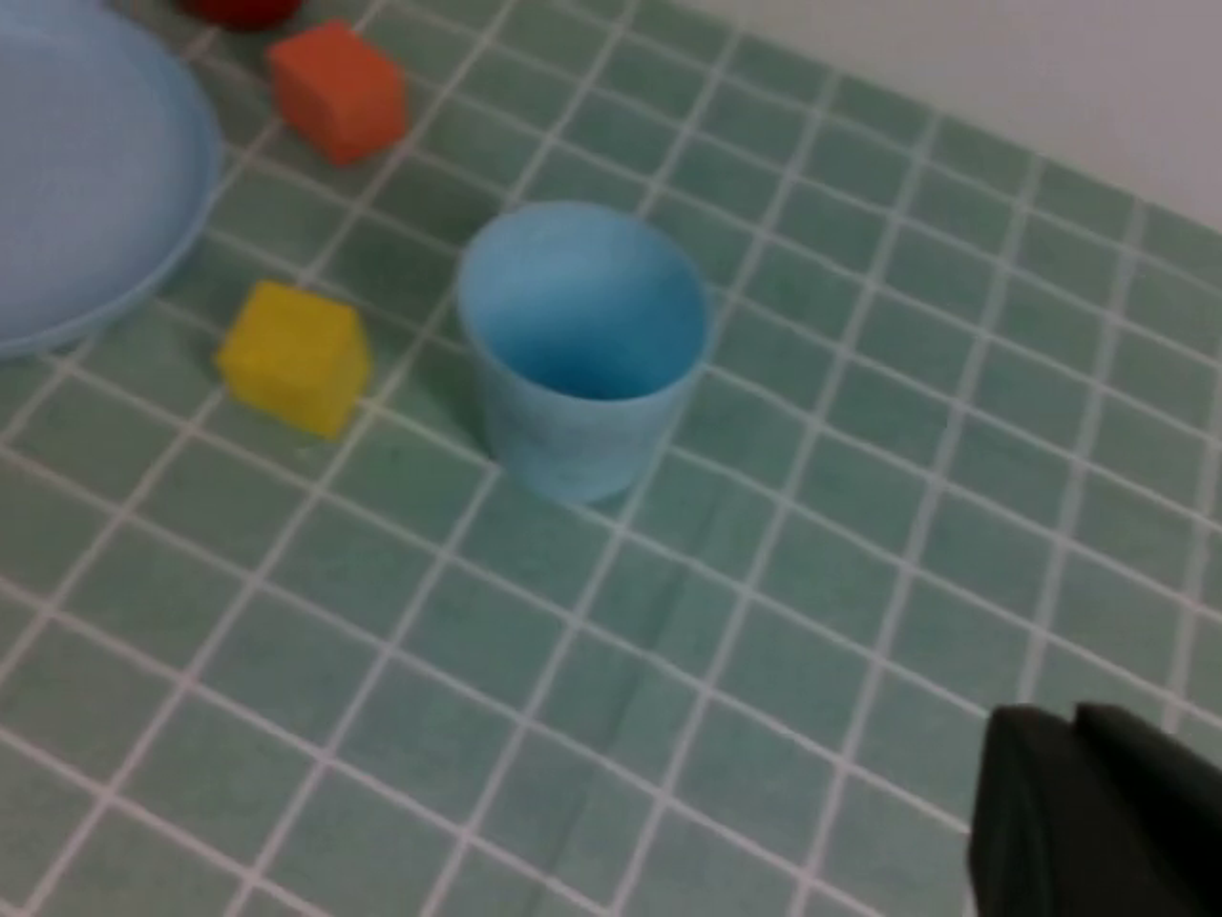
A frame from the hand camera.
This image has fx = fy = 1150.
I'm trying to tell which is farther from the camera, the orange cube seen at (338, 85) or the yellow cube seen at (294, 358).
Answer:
The orange cube.
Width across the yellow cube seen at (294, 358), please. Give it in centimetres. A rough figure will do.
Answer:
5 cm.
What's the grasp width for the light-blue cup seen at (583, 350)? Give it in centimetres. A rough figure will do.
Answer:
7 cm.
